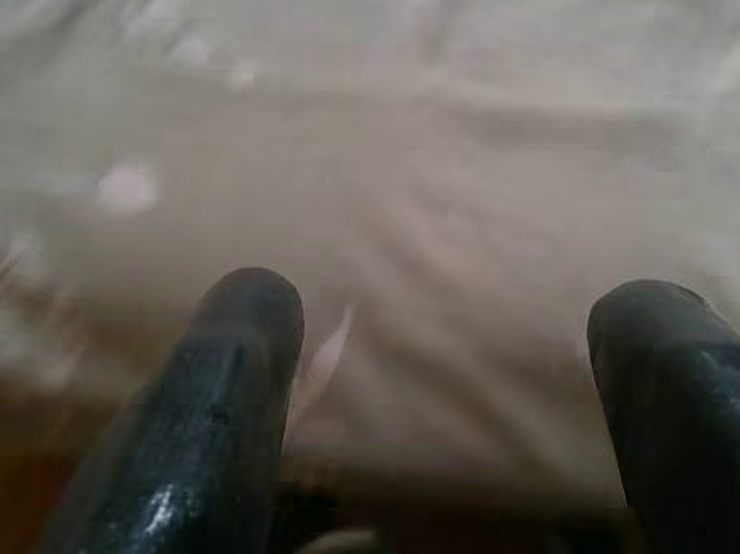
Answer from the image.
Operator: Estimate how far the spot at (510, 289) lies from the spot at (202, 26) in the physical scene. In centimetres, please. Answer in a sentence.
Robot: From the spot at (202, 26) to the spot at (510, 289) it is 16.9 cm.
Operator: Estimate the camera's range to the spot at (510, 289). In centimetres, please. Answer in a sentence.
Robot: In camera coordinates, the spot at (510, 289) has a depth of 27.1 cm.
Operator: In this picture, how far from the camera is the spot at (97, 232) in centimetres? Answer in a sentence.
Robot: The estimated depth of the spot at (97, 232) from the camera is 25.2 cm.
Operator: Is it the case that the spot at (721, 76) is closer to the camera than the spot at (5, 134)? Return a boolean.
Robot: False
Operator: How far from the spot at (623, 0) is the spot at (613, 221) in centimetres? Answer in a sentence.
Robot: A string stretched from the spot at (613, 221) to the spot at (623, 0) would measure 11.3 cm.
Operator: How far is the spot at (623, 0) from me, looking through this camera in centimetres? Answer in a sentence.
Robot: From where the picture was taken, the spot at (623, 0) is about 30.7 cm away.
